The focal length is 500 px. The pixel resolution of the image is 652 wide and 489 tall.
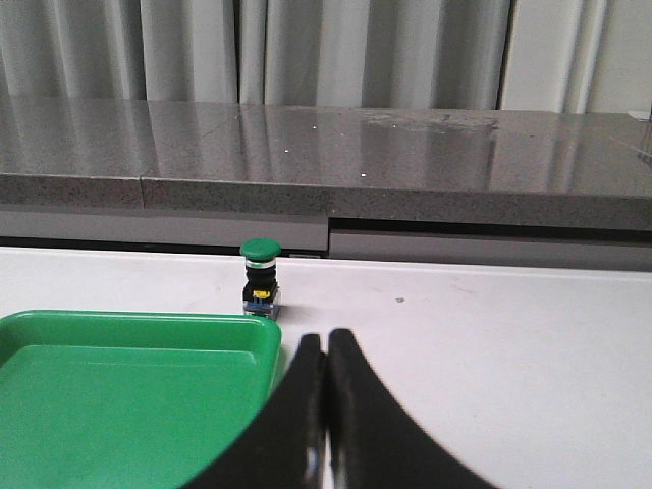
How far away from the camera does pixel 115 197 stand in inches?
23.82

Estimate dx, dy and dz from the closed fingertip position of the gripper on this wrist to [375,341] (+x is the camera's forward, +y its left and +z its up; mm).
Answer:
(344, -41, -68)

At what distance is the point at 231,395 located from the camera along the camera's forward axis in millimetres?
395

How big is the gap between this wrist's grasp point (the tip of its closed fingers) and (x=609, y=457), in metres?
0.32

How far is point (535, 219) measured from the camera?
0.57 meters

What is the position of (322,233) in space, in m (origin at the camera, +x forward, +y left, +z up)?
(0.610, 0.009, 0.000)

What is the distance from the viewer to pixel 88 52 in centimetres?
114.4

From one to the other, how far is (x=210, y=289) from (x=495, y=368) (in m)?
0.30

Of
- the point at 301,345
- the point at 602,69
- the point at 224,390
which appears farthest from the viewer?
the point at 602,69

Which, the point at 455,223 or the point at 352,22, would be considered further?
the point at 352,22

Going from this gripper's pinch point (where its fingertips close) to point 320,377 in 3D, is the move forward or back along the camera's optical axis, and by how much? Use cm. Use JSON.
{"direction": "back", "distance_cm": 2.6}

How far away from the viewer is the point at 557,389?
40.5 cm

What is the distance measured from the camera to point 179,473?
0.33 m

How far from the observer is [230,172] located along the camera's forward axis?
62.6 centimetres

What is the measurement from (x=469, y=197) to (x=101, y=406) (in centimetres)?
41.9

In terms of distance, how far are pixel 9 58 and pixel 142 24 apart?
0.31 meters

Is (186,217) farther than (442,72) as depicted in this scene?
No

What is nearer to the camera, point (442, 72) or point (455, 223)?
point (455, 223)

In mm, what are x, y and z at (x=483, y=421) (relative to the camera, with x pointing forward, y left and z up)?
(372, -114, -139)

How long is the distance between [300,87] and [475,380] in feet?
2.97

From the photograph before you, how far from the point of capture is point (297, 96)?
46.20 inches

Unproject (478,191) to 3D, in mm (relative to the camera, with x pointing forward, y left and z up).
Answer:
(571, -170, 49)

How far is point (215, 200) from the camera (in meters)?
0.60

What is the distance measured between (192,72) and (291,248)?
0.71 m

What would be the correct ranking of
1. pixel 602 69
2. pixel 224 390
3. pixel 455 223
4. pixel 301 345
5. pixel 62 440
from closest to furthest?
pixel 301 345 → pixel 62 440 → pixel 224 390 → pixel 455 223 → pixel 602 69

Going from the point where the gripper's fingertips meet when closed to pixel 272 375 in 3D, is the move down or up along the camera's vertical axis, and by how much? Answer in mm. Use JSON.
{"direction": "down", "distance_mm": 77}

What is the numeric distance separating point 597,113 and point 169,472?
1.11 m
